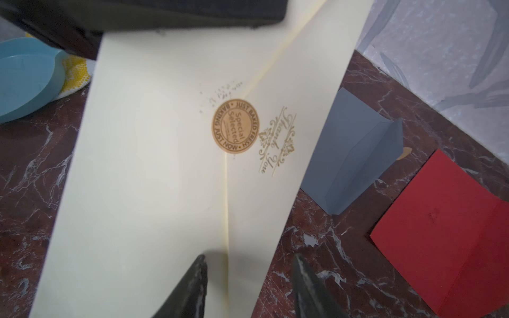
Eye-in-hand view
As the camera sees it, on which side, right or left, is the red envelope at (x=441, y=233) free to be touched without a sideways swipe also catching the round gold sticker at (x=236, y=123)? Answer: Right
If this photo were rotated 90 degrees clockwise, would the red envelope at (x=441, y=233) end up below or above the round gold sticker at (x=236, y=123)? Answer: Below
